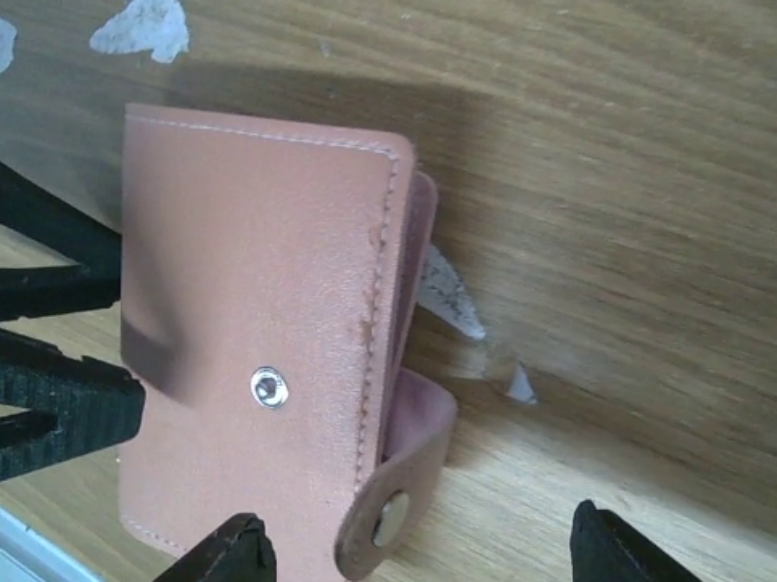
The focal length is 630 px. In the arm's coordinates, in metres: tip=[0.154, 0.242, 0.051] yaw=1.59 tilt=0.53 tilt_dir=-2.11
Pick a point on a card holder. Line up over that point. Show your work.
Card holder: at (277, 235)
Where the gripper would land: (513, 452)
Gap right in the image ≈ -0.040 m
Gap up in the image ≈ 0.046 m
Image right, in the arm's axes = (cos(yaw), sin(yaw)) = (cos(1.59), sin(1.59)) = (-0.019, 1.000)
Image up, in the arm's axes = (-sin(yaw), cos(yaw)) = (-1.000, -0.019)
Move = gap right · image right + gap up · image up = -0.040 · (-0.019, 1.000) + 0.046 · (-1.000, -0.019) = (-0.045, -0.041) m
New position = tip + move = (0.154, 0.242) + (-0.045, -0.041) = (0.109, 0.201) m
Length of the move = √((-0.045)² + (-0.041)²) = 0.061 m
Lined up to begin with (within 0.02 m)? 0.061 ≥ 0.02, so no
